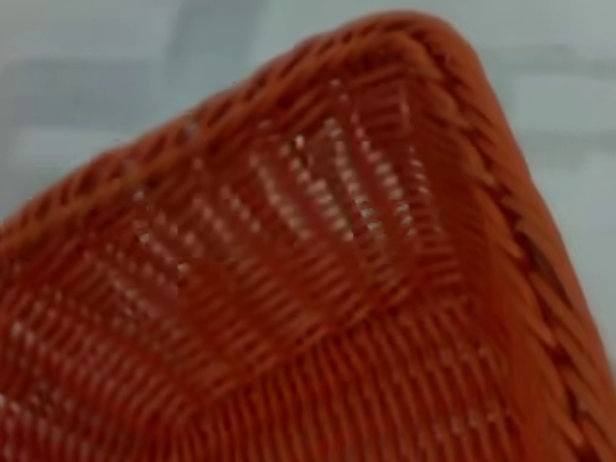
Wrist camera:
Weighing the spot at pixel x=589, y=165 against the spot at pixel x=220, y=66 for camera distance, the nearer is the spot at pixel x=589, y=165.
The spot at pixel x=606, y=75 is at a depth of 53 cm.
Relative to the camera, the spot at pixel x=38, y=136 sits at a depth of 55 cm.
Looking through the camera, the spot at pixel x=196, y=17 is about 62 cm away.
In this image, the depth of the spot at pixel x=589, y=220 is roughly 46 cm.
